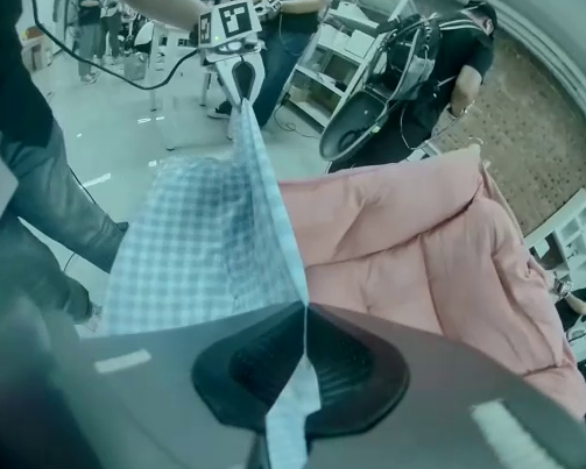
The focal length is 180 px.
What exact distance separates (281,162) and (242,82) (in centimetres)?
124.8

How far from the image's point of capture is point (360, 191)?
0.35 meters

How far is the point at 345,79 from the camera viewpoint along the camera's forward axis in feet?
5.40

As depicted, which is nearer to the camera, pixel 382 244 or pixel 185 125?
pixel 382 244

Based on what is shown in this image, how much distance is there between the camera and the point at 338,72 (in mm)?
1745

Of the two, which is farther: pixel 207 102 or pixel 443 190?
pixel 207 102

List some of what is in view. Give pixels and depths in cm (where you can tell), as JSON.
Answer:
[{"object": "pink cushion", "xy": [446, 263], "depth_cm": 28.0}, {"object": "checked fabric", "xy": [212, 237]}]

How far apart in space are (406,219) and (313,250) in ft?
0.72

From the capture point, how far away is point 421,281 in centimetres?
31.9

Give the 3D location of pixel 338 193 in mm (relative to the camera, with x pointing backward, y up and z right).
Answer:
(-353, 86, 96)

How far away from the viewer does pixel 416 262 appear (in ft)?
1.09

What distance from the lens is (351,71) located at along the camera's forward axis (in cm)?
155.7

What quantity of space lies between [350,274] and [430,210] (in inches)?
9.30

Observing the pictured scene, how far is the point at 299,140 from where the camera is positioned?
176.4 cm

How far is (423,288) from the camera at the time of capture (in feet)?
1.03

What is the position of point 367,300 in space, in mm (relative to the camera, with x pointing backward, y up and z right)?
(-372, -156, 168)

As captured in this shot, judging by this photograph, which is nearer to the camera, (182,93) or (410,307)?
(410,307)

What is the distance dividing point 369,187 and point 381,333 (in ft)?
1.09
